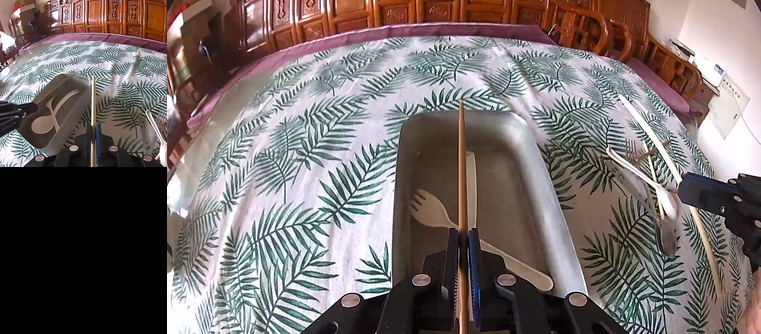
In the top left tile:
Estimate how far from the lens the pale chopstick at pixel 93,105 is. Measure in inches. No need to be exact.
It's 5 in away.
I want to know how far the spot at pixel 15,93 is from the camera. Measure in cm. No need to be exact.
I'd say 41 cm.
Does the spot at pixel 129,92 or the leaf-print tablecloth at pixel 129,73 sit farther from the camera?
The leaf-print tablecloth at pixel 129,73 sits farther back.
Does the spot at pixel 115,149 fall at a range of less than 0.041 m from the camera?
no
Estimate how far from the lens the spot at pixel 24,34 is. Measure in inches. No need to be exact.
It's roughly 59 in from the lens.
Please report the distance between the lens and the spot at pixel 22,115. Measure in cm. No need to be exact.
17 cm from the camera.
